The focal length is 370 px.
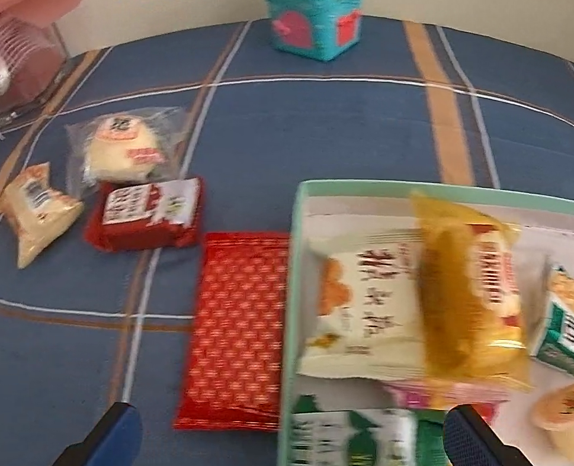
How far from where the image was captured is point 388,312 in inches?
6.86

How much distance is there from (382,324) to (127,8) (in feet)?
1.617

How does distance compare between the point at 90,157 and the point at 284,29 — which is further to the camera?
the point at 284,29

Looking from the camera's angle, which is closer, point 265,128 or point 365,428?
point 365,428

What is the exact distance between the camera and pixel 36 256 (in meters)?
0.242

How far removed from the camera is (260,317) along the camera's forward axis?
190 millimetres

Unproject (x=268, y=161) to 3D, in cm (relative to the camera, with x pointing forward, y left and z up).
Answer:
(26.1, 1.4, 5.2)

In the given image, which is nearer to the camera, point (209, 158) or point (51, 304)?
point (51, 304)

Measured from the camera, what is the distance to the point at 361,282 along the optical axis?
182 mm

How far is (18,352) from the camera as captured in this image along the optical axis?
0.654 ft

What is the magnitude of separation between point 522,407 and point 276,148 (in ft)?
0.777

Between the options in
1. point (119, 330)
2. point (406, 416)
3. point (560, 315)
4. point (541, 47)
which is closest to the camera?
point (406, 416)

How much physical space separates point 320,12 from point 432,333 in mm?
284

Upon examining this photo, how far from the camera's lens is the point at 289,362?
0.158m

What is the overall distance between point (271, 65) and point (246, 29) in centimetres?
10.7

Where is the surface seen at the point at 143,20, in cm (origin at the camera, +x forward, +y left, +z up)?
(41.0, 19.0, 29.9)

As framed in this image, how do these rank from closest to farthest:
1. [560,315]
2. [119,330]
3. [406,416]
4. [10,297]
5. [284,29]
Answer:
[406,416] → [560,315] → [119,330] → [10,297] → [284,29]

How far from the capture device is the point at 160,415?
6.78 inches

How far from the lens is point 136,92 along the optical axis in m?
0.340

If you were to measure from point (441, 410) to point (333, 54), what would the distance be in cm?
32.8

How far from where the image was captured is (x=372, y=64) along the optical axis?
0.327 metres

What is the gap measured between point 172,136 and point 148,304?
0.130m

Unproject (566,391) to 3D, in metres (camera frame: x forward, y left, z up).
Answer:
(0.143, -0.156, -0.078)
